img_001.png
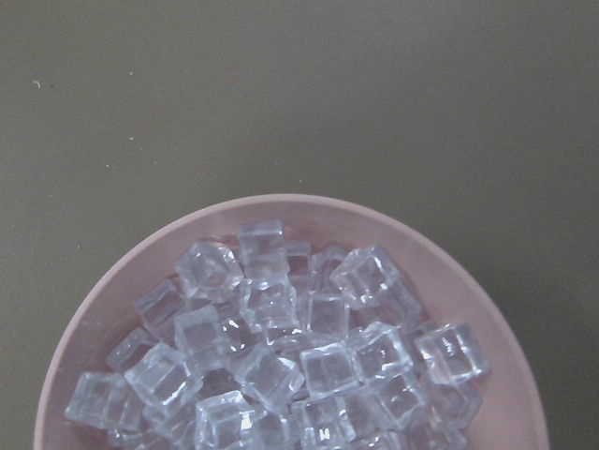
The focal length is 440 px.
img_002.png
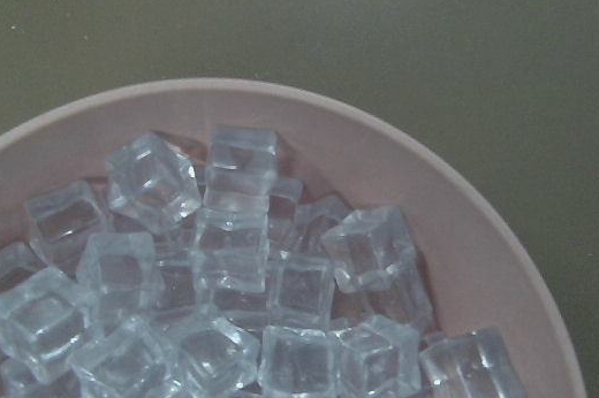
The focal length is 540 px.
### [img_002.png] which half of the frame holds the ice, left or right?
Left

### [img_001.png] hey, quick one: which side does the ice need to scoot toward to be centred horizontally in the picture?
Left

